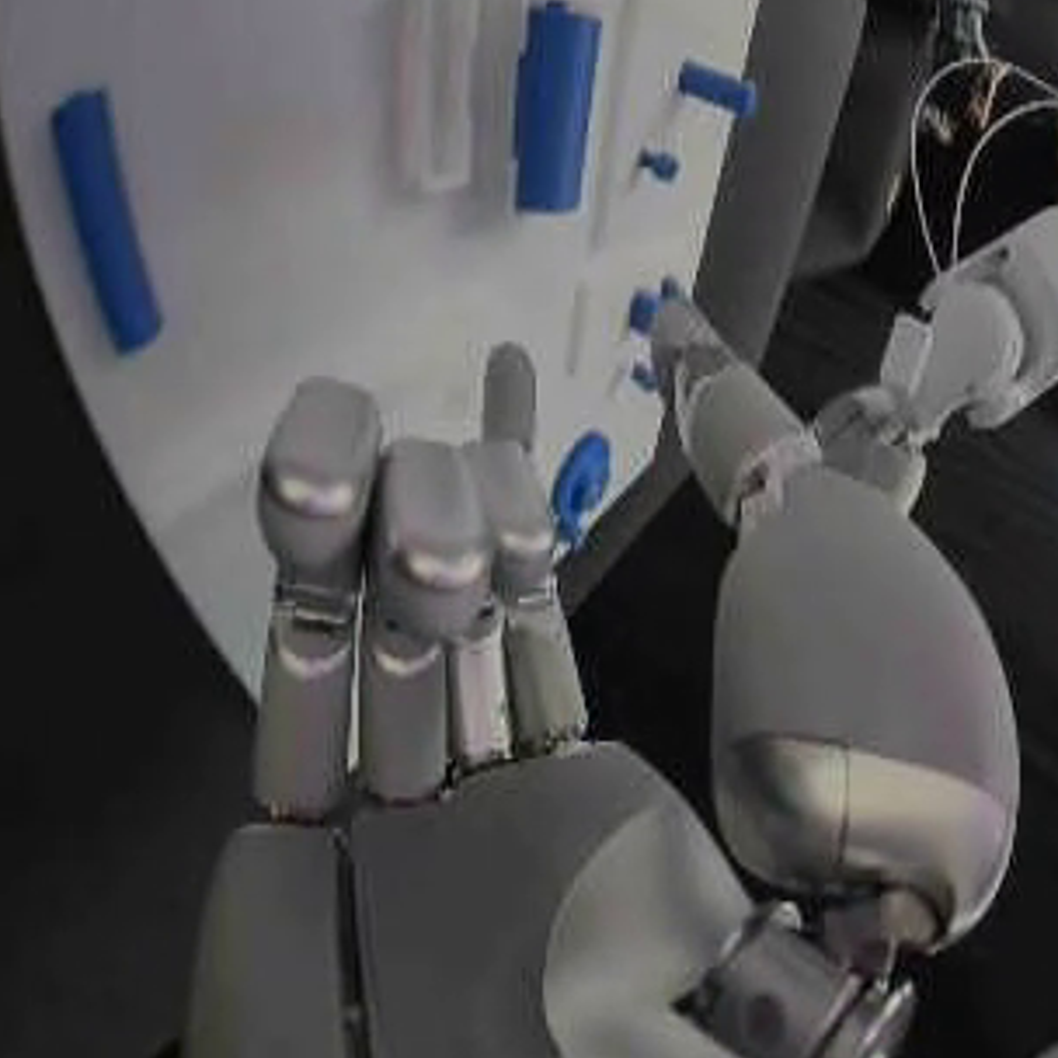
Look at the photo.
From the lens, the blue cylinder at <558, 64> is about 5.5 in away.
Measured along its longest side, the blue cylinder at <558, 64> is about 2.4 in.
